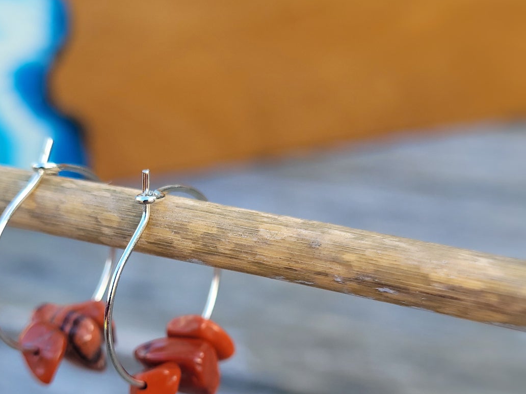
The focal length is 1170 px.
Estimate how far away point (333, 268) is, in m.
0.108
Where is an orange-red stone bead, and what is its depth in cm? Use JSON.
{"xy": [188, 362], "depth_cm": 12.5}
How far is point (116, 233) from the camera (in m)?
0.115
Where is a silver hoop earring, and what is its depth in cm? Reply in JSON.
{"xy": [179, 341], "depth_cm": 12.7}
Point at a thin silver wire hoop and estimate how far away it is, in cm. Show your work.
Position in the image: (124, 259)
Endpoints: (122, 378), (169, 185)
Apparent span = √((169 − 122)² + (378 − 185)²) = 199 px
Real span ≈ 2.0 cm
Depth = focal length × real span / apparent span = 1170 × 2.0 / 199 = 11.8 cm
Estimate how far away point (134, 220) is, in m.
0.114
